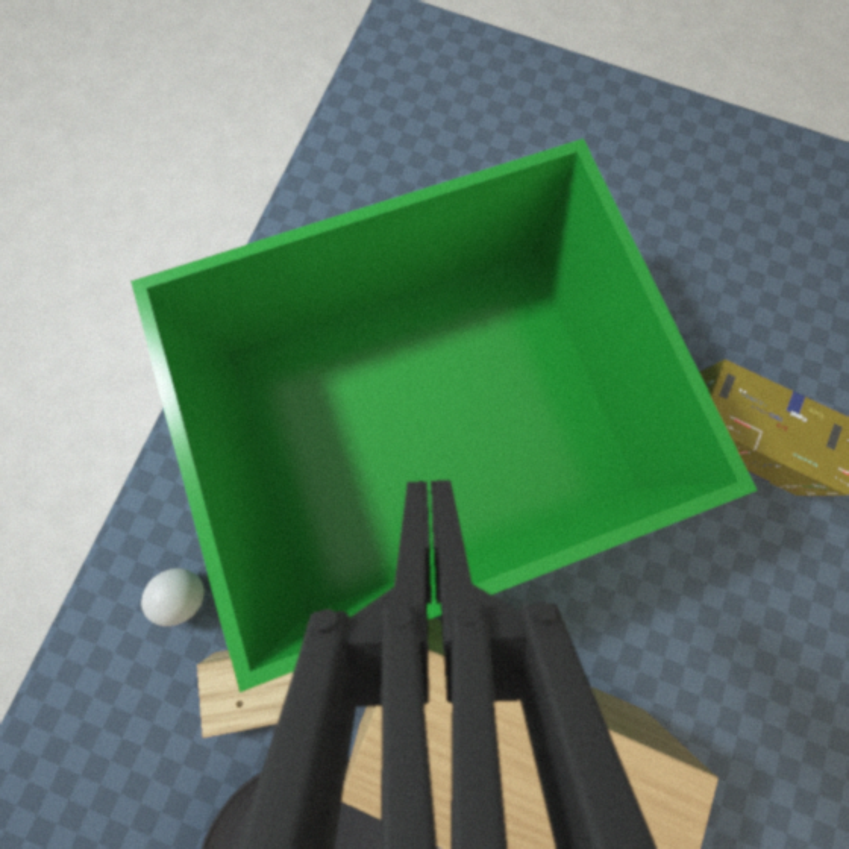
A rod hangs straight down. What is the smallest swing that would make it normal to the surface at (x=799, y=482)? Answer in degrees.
90

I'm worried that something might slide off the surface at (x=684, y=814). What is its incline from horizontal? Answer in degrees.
0

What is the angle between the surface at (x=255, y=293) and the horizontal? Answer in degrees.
90

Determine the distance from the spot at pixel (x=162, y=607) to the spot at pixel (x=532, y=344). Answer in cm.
34.7

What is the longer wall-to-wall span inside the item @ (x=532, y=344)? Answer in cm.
28.2

